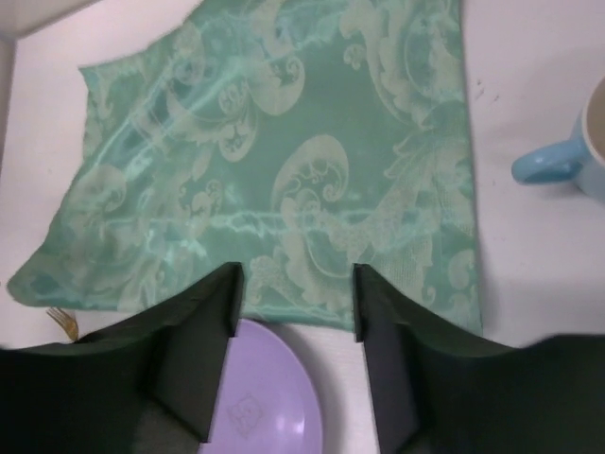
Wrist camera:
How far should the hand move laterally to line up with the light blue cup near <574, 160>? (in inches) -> 6.2 in right
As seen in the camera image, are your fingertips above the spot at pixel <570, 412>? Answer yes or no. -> Yes
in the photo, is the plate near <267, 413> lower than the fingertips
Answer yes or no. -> Yes
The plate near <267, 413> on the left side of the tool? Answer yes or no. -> Yes
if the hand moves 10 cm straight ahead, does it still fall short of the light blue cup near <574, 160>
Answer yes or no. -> No
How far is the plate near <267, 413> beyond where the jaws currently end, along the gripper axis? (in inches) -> About 0.5 in
